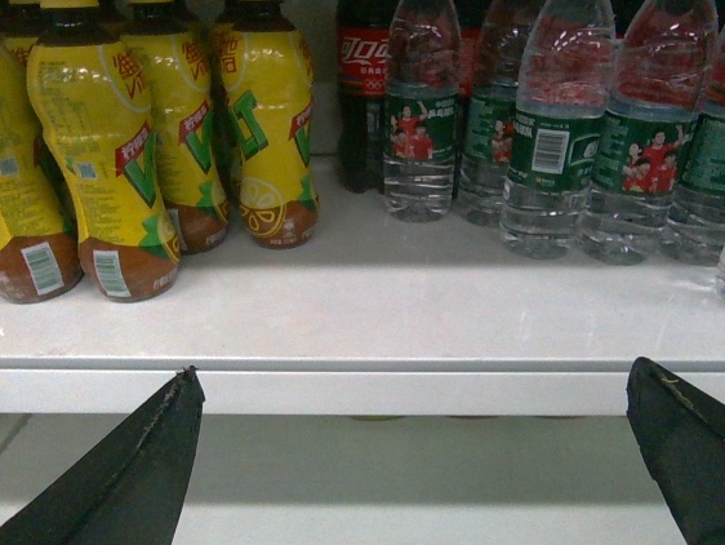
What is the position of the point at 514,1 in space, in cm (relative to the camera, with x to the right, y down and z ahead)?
(11.5, -20.7, 39.4)

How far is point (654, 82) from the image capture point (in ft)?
1.13

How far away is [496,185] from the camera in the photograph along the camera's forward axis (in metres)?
0.45

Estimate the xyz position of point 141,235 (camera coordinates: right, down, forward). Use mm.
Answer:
(-148, -24, 345)

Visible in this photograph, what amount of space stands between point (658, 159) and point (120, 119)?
14.05 inches

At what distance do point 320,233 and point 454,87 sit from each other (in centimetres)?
16.8

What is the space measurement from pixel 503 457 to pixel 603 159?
13.05 inches

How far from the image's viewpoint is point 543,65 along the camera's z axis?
356 mm

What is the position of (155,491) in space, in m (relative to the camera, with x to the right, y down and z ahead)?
(-0.032, 0.034, 0.080)

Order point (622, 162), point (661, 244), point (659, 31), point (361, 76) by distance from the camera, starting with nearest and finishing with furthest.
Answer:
1. point (659, 31)
2. point (622, 162)
3. point (661, 244)
4. point (361, 76)

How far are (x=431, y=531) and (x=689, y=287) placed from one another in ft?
1.02

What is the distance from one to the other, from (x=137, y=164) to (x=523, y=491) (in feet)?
1.51

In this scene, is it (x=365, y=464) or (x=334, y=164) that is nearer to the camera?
(x=365, y=464)

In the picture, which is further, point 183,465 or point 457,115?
point 457,115

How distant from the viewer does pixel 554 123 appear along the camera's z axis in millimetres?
365

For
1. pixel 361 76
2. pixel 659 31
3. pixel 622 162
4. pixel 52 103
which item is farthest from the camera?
pixel 361 76

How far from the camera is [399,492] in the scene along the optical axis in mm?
518

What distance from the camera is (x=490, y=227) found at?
0.47 metres

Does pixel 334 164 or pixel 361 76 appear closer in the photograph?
pixel 361 76

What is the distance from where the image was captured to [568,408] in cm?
31.9

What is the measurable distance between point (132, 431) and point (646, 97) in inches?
15.07

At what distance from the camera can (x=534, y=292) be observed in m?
0.38

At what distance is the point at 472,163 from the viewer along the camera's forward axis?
17.94 inches
